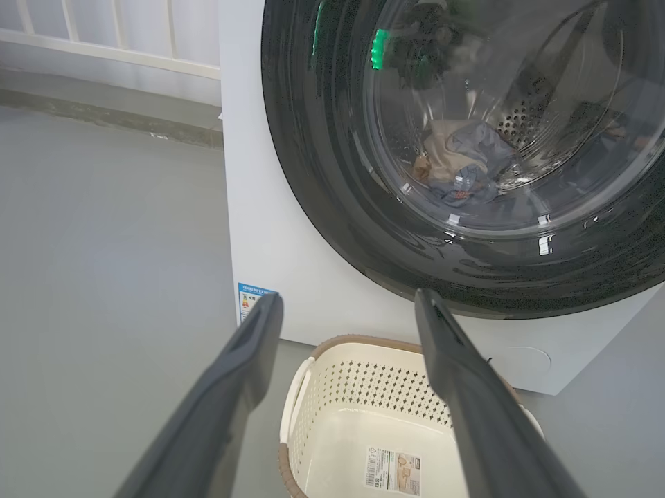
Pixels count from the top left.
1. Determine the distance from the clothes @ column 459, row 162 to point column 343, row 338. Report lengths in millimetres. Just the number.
276
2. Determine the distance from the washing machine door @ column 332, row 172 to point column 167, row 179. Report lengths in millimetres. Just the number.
762
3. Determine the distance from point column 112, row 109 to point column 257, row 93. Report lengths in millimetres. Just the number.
986
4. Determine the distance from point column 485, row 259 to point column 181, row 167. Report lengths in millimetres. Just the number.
920
